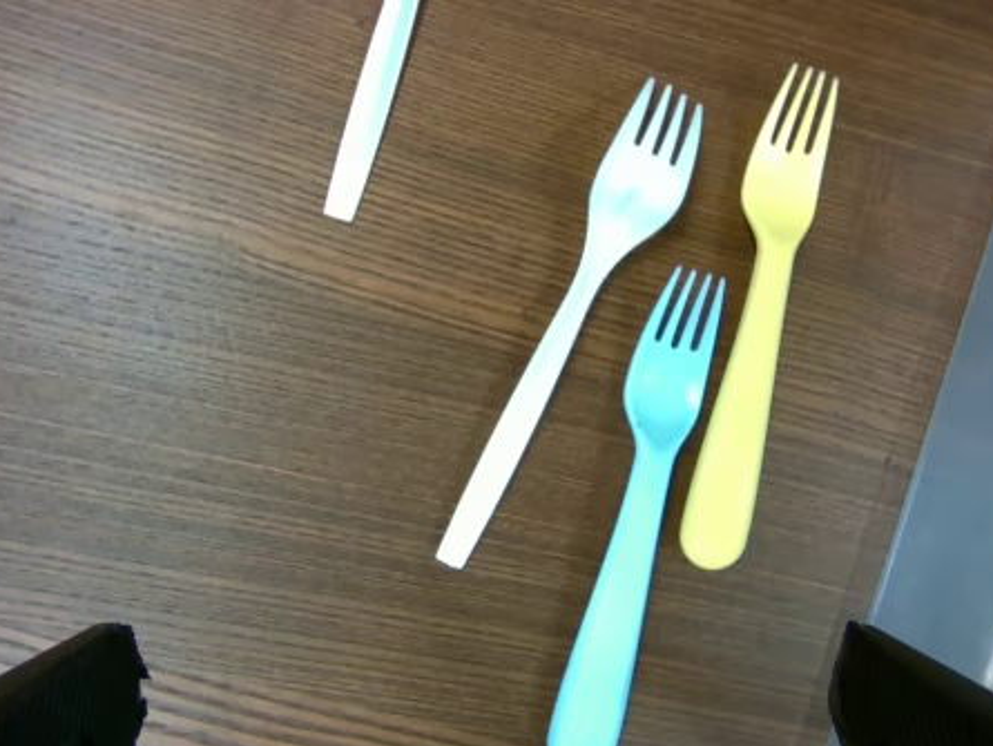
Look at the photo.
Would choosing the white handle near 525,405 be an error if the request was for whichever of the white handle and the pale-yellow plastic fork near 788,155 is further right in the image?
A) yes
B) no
A
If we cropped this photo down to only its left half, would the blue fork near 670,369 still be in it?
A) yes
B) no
B
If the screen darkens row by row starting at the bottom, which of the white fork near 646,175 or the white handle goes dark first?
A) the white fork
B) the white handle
B
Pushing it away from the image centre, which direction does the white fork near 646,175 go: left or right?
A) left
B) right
B
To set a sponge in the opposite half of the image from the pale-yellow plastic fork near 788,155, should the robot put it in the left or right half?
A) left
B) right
A
